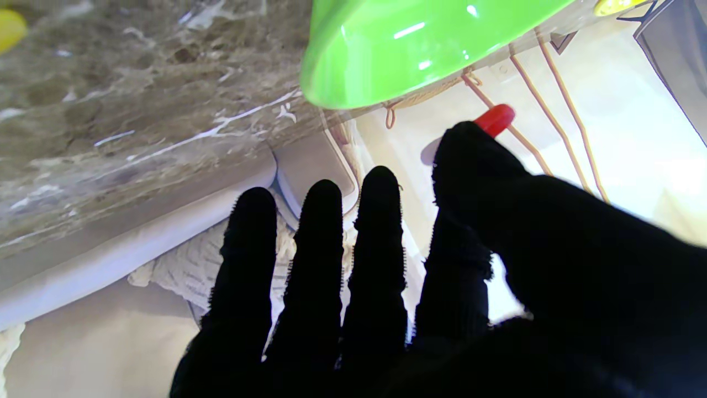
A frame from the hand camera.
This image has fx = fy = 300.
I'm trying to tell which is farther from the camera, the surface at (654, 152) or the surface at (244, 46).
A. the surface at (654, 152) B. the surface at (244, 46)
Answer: A. the surface at (654, 152)
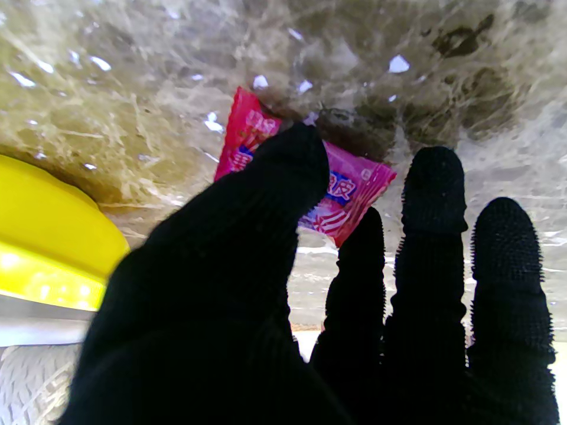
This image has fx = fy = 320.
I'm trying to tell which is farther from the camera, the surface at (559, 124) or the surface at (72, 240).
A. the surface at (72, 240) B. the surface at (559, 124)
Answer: A. the surface at (72, 240)
